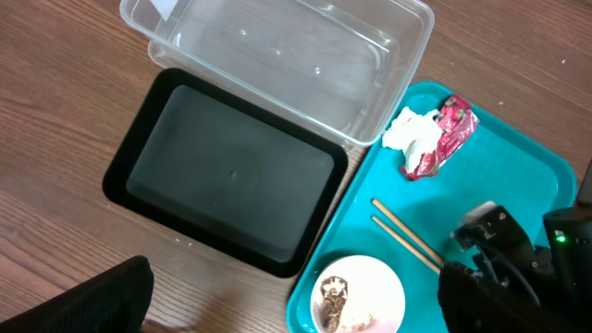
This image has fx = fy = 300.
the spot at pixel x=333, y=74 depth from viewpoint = 44 cm
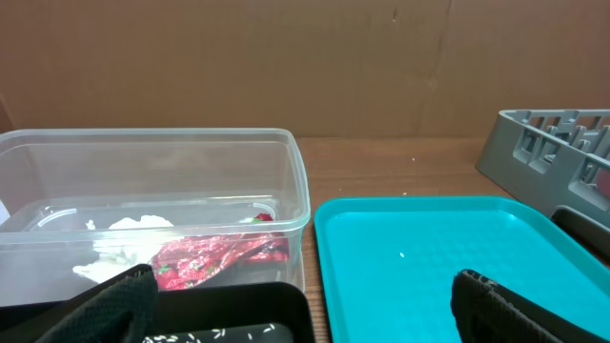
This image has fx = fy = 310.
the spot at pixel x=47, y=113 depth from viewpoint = 56 cm
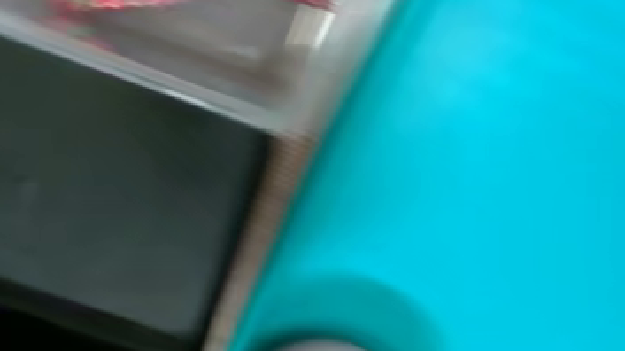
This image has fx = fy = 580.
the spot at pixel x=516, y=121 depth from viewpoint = 33 cm
